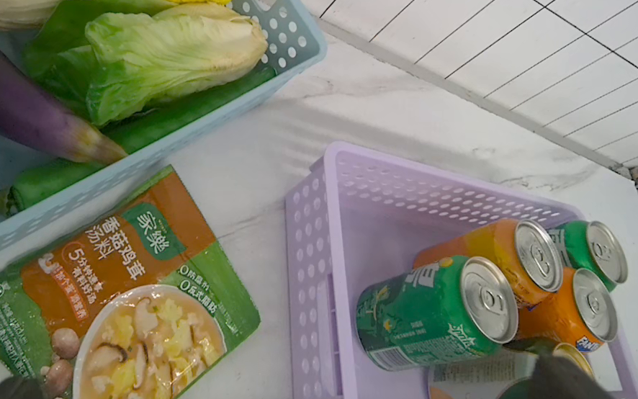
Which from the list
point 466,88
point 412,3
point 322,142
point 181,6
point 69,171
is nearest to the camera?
point 69,171

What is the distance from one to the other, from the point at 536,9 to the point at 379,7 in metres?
0.176

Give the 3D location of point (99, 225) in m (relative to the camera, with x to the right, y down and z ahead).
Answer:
(-0.147, 0.016, 0.315)

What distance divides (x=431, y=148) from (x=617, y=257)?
19.7 cm

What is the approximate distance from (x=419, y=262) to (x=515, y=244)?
0.096 m

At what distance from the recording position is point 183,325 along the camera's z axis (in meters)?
0.334

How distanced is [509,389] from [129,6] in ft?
1.227

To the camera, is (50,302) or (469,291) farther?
(469,291)

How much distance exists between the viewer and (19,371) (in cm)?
27.4

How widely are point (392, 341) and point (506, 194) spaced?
0.593 ft

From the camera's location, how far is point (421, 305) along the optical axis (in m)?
0.372

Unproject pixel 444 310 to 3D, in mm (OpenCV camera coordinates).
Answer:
(82, 66, 358)

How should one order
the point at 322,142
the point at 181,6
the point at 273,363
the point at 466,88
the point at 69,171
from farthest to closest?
1. the point at 466,88
2. the point at 322,142
3. the point at 273,363
4. the point at 181,6
5. the point at 69,171

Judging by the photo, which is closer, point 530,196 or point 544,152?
point 530,196

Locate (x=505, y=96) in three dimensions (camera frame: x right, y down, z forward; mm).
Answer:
(260, -141, 710)

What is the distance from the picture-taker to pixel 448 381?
17.06 inches

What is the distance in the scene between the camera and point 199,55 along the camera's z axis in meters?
0.321

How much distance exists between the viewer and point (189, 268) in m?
0.346

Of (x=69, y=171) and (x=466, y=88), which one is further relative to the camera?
(x=466, y=88)

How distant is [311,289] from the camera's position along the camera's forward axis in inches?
14.29

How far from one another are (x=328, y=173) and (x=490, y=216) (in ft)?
0.784

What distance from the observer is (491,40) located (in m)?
0.612

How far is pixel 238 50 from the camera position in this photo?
34.6cm
